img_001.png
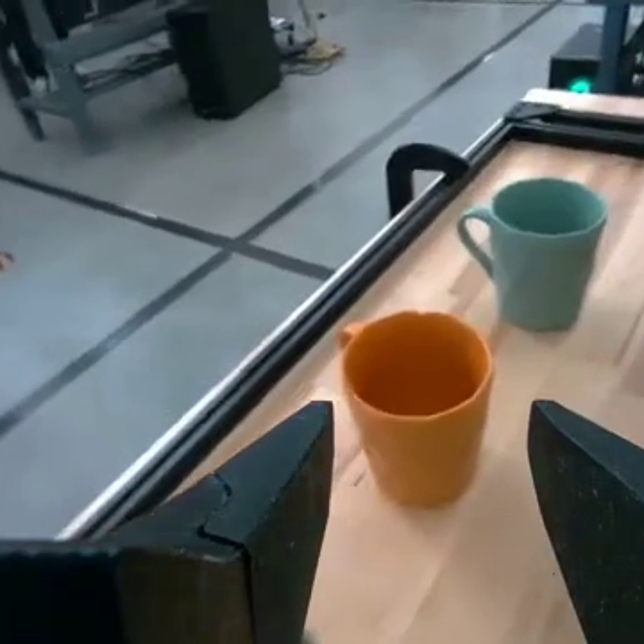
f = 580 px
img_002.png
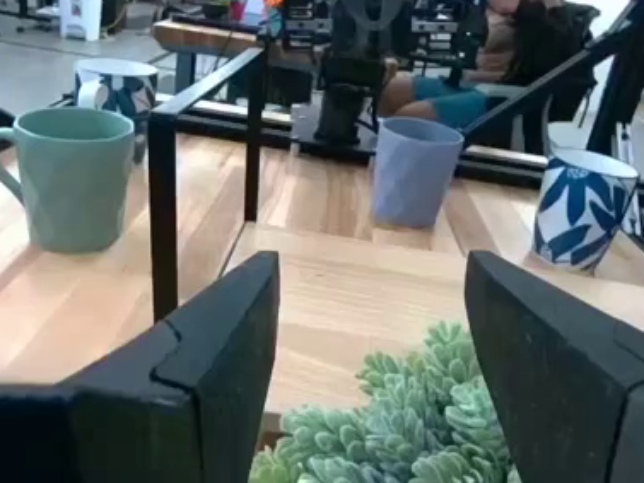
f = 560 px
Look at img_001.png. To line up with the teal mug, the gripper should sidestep right.
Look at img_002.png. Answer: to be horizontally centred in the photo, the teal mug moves right.
